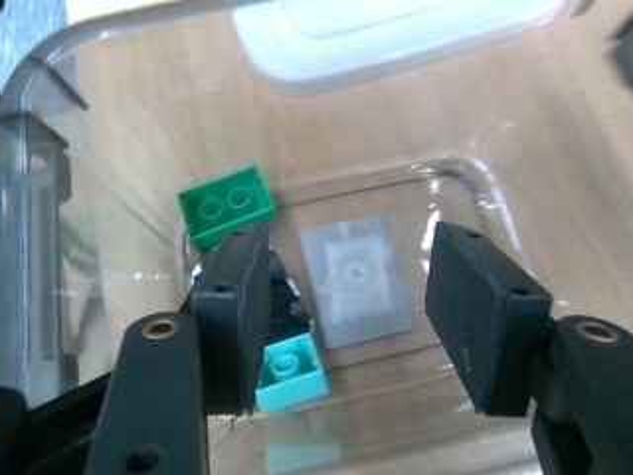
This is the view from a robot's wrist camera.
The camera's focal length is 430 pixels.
Q: I wonder if the half-hidden black brick located at (287, 297) is further away from the camera than the container located at (38, 90). (yes/no)
A: yes
Q: What is the true 3D distance from the spot at pixel (357, 266) to the teal brick located at (289, 369) in m?
A: ~0.074 m
Q: Please give distance of the half-hidden black brick located at (287, 297) from the green brick located at (226, 204). In m, please.
A: ~0.066 m
Q: Which of the two, the spot at pixel (206, 94) or the teal brick located at (289, 369), is further from the camera?
A: the spot at pixel (206, 94)
Q: Which has the larger depth value, the spot at pixel (76, 266) or the spot at pixel (357, 266)?
A: the spot at pixel (357, 266)
Q: 0.3 m — is the green brick located at (226, 204) closer than that to the camera? (yes/no)
A: yes
Q: how far behind the spot at pixel (147, 238), depth-wise, is the spot at pixel (319, 50) in m?
A: ~0.039 m
